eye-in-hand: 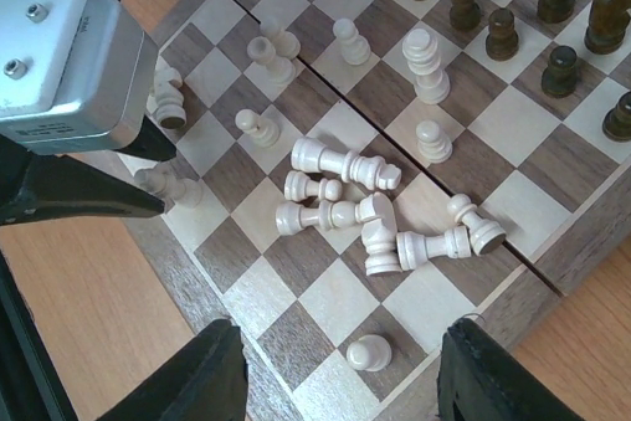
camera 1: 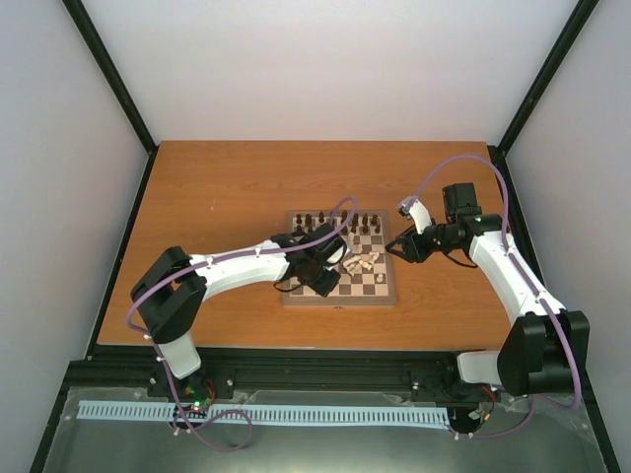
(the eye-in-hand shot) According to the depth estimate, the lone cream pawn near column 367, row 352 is 21.2 cm from the camera.
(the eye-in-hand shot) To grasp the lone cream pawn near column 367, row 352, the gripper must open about 2.1 cm.
